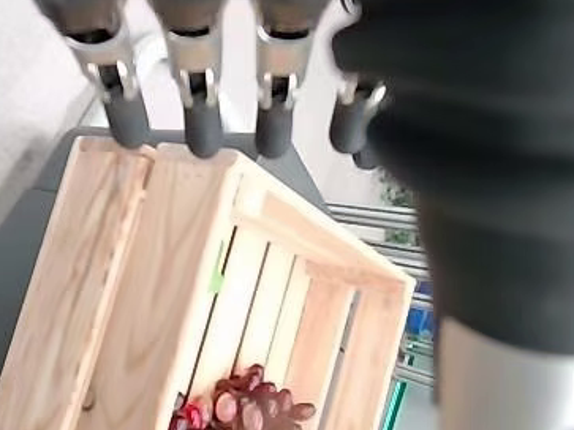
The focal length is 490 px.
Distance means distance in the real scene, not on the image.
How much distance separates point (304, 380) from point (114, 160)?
1.114 feet

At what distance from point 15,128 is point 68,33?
2.073ft

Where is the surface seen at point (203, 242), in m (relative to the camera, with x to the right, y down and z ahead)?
(-0.040, 0.013, 0.233)

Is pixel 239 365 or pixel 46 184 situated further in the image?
pixel 46 184

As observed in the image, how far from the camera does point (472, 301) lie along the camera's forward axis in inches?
2.51

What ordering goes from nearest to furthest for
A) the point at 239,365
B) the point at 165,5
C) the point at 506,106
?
the point at 506,106 → the point at 165,5 → the point at 239,365

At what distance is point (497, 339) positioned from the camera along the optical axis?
0.205 ft

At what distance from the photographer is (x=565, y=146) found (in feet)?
0.17

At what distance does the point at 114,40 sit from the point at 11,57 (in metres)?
0.64

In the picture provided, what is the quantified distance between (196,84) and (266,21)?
0.04 metres

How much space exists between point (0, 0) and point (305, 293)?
529mm

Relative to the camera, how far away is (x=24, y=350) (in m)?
0.26

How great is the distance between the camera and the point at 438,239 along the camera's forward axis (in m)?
0.07

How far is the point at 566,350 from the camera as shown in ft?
0.19

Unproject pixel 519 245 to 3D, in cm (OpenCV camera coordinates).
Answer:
(2.6, 0.4, 5.7)

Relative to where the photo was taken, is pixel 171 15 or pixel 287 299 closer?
pixel 171 15

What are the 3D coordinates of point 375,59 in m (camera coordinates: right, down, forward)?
(0.011, -0.019, 0.065)

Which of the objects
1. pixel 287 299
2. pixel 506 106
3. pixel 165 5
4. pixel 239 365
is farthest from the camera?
pixel 287 299

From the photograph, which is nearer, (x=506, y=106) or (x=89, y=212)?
(x=506, y=106)

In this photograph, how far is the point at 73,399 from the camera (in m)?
0.23

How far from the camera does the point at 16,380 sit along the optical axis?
0.26 metres

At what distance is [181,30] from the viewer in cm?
14.8

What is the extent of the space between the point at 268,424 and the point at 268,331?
0.09 m
